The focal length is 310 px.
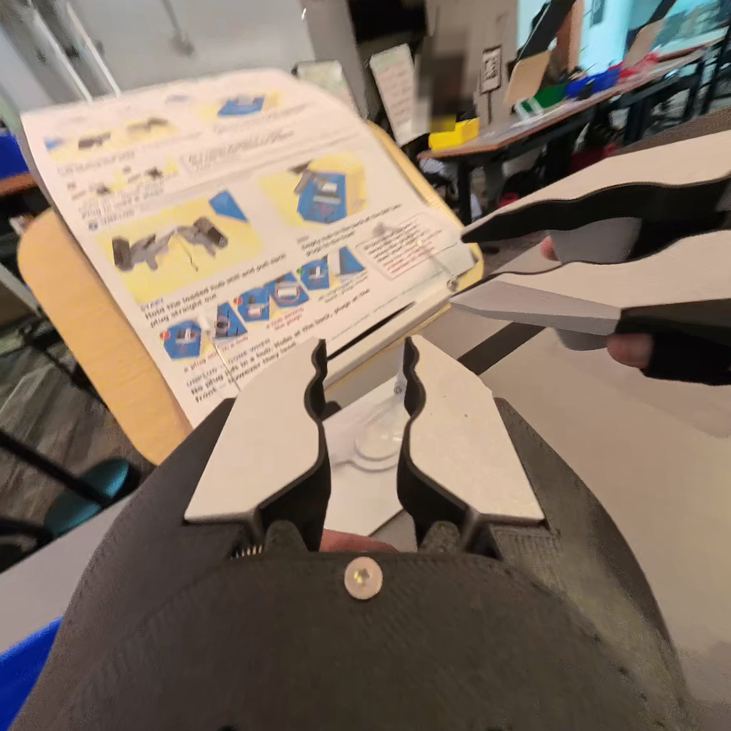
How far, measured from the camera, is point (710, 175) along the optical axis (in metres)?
0.106

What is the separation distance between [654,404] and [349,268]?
0.346 m

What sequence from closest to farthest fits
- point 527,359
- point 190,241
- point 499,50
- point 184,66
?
point 190,241
point 527,359
point 499,50
point 184,66

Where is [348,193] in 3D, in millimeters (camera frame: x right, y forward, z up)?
(-16, 294, 165)

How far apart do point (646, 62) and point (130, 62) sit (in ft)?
14.806

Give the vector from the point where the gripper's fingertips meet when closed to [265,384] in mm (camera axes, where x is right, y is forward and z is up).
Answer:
(-32, -45, -17)

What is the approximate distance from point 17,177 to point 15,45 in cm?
318.8

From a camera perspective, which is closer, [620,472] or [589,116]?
[620,472]

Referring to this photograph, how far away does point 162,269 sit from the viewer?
0.768 feet

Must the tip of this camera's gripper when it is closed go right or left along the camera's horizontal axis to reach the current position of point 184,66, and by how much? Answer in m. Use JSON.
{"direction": "left", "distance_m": 1.824}

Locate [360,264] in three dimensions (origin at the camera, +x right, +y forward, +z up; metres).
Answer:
(-0.005, 0.273, 0.090)

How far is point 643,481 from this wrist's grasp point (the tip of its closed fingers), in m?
0.300

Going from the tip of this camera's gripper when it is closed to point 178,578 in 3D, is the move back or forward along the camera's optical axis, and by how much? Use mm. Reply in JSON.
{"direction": "back", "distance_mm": 90}

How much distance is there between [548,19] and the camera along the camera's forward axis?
1707 mm

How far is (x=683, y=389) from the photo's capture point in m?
0.326

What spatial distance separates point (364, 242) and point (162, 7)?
4578mm

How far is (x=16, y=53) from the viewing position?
2.270 metres

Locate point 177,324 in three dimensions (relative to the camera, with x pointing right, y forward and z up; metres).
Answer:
(-0.139, 0.226, 0.030)

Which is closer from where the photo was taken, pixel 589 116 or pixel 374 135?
pixel 374 135

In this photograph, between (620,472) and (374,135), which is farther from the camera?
(374,135)

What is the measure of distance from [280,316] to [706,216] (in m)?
0.238

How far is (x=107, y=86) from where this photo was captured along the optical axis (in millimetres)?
2789

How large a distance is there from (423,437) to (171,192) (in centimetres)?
29.6

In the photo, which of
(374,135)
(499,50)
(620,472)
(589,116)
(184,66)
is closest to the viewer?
(620,472)

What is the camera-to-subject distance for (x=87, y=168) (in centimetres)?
25.2

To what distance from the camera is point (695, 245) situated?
100 mm

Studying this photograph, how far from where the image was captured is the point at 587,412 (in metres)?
0.336
